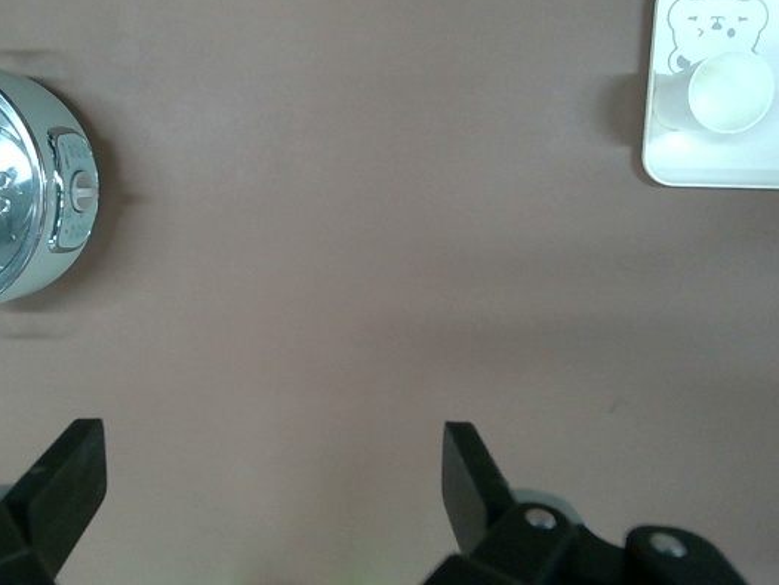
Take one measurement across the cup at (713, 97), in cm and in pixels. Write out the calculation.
Actual size ≈ 7.1 cm
Endpoints: (713, 55), (713, 132)
Size in the image = 132 - 55 = 77 px
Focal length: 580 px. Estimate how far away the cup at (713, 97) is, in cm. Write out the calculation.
Distance from the camera = focal length × actual size / size in the image = 580 × 7.1 / 77 = 53.5 cm
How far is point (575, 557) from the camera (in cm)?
9.8
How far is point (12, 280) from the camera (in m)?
0.52
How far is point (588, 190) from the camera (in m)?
0.62
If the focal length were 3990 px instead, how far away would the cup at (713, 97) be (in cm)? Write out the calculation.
Distance from the camera = focal length × actual size / size in the image = 3990 × 7.1 / 77 = 367.9 cm
